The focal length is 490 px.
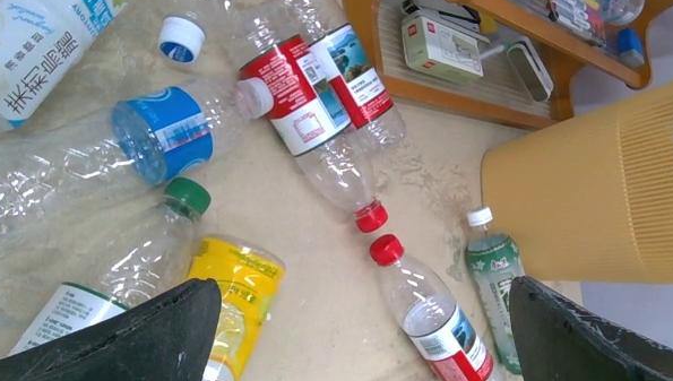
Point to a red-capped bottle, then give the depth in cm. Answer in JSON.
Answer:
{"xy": [432, 320], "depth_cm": 48.7}

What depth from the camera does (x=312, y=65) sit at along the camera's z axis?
43.4 centimetres

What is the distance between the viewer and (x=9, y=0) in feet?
0.985

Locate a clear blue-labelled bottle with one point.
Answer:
[128,150]

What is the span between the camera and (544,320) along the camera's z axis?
11.1 centimetres

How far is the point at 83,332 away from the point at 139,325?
0.010 metres

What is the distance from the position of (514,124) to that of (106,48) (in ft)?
1.870

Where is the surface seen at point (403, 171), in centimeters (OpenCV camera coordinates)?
(8.0, -2.3, 57.6)

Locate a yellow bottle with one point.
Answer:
(222, 326)

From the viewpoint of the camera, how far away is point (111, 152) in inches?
12.63

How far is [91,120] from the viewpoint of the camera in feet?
1.067

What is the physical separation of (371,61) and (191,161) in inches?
9.46

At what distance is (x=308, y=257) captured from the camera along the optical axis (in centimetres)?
47.0

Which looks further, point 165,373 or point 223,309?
point 223,309

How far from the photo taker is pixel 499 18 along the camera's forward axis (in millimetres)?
478

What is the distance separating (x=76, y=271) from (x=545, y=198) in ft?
1.629

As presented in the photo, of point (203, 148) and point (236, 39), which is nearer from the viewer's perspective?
point (203, 148)

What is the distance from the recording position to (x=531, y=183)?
0.598 m

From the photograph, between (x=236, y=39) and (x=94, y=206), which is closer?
(x=94, y=206)

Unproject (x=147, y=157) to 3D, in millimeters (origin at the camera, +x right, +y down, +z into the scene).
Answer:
(-125, -22, 339)
